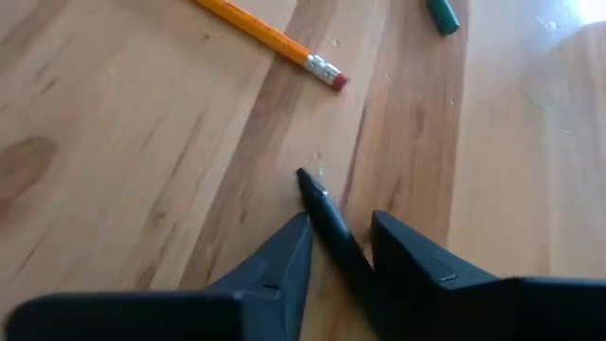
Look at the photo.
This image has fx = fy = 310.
In the wrist camera image, what side-to-side and up-down translation aligns the tool tip with the black pen at (322, 213) in mm? Positive means left and down. 6, -13
